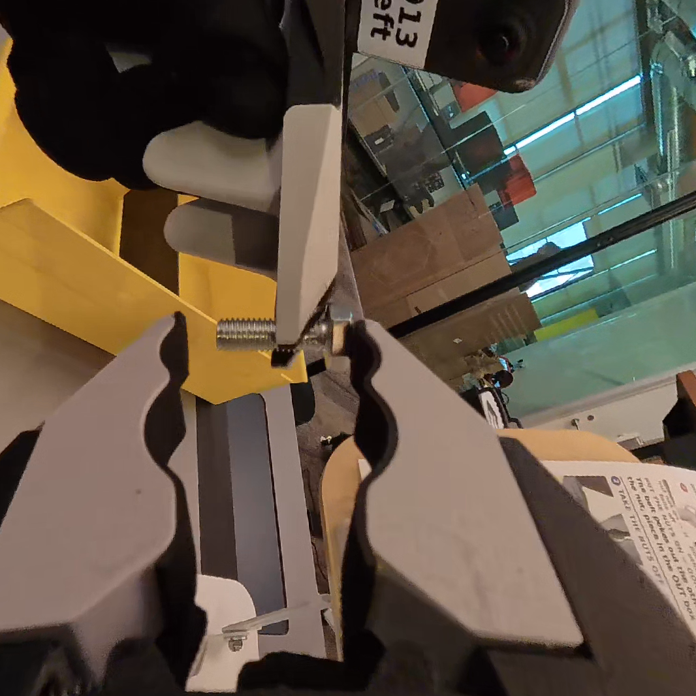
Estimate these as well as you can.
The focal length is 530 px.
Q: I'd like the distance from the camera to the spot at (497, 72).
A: Approx. 22.5 cm.
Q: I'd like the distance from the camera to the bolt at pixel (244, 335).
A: Approx. 14.3 cm.
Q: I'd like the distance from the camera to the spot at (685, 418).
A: Approx. 153.9 cm.
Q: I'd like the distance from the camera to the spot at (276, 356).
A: Approx. 14.9 cm.
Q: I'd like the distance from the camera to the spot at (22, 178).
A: Approx. 40.0 cm.
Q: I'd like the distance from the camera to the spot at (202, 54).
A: Approx. 16.0 cm.
